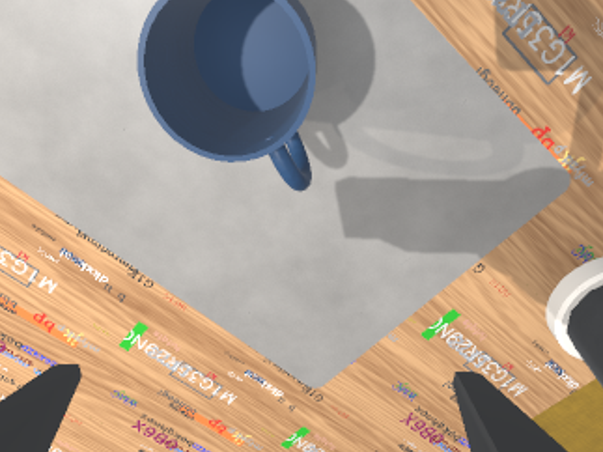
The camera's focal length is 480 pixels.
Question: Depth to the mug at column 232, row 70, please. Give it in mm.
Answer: 312

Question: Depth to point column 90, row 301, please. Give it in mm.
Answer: 395

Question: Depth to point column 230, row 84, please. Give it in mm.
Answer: 315

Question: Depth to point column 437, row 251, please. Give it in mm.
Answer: 366

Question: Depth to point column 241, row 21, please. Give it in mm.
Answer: 300

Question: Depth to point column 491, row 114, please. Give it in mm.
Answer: 323

